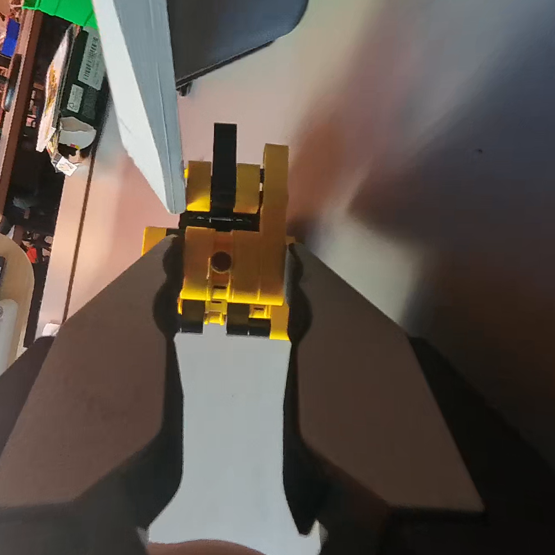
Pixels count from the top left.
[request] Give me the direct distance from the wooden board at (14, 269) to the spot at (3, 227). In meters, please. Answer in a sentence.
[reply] The distance from the wooden board at (14, 269) to the spot at (3, 227) is 1.427 m.
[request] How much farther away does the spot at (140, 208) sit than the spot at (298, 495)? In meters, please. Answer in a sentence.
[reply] The depth of the spot at (140, 208) minus the depth of the spot at (298, 495) comes out to 0.260 m.
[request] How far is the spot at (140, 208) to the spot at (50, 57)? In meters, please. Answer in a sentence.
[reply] The distance separating the spot at (140, 208) and the spot at (50, 57) is roughly 1.821 m.
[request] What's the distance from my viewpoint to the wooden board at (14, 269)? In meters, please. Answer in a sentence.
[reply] The z-distance from the camera to the wooden board at (14, 269) is 0.369 m.
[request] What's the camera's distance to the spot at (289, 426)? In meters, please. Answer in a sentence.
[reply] By my estimate, the spot at (289, 426) is 0.075 m from the camera.
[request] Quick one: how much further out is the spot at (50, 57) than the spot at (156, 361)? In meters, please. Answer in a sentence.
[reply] The depth of the spot at (50, 57) minus the depth of the spot at (156, 361) comes out to 1.659 m.
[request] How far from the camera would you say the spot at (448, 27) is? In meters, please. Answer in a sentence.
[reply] From where the picture was taken, the spot at (448, 27) is about 0.140 m away.
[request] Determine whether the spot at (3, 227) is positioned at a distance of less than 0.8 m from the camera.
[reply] No.
